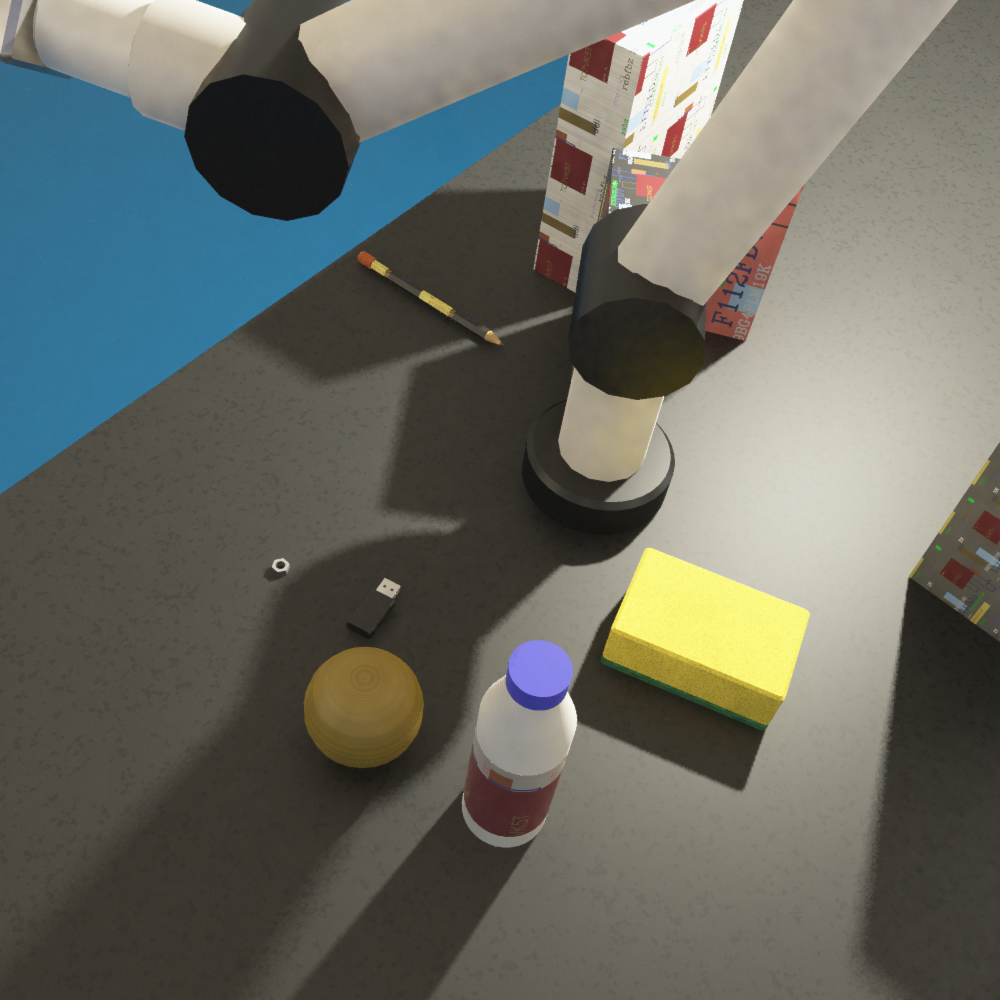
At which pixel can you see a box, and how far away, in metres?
(630, 111), 0.789 metres

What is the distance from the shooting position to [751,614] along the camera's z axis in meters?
0.699

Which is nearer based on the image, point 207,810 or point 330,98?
point 330,98

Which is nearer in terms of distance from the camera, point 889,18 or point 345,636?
point 889,18

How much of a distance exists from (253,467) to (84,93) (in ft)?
5.520

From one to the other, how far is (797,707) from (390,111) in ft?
1.400

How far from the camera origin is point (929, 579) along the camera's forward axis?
76.9 cm

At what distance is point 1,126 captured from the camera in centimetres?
206.8

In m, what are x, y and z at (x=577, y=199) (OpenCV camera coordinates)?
(0.059, -0.228, 0.866)

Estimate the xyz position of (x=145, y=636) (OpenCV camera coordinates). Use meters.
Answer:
(-0.214, 0.083, 0.690)

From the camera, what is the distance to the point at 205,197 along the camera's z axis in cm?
200.4

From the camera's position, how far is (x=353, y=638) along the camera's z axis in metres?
0.705

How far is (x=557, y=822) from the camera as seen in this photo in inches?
25.38

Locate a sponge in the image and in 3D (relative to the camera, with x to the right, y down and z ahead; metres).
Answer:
(706,638), at (0.124, 0.083, 0.685)

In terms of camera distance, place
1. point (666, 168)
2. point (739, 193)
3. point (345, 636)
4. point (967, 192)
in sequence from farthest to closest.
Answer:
point (967, 192)
point (666, 168)
point (345, 636)
point (739, 193)

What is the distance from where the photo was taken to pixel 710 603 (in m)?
0.701

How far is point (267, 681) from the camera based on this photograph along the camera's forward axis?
26.78 inches

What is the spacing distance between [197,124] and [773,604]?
1.405 feet

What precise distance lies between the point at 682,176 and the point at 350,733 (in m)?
0.341
